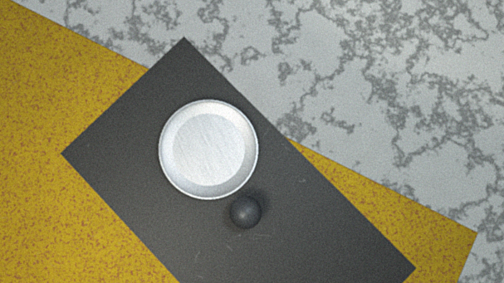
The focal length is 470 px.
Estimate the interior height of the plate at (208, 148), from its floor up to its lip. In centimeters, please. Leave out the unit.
1

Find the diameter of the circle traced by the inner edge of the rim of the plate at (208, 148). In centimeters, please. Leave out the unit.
17

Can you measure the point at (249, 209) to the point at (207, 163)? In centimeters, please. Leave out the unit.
12

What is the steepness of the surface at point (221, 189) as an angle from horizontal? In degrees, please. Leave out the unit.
22

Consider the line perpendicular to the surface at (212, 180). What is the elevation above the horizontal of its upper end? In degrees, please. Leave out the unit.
90

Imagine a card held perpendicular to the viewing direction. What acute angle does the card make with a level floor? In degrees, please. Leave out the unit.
6

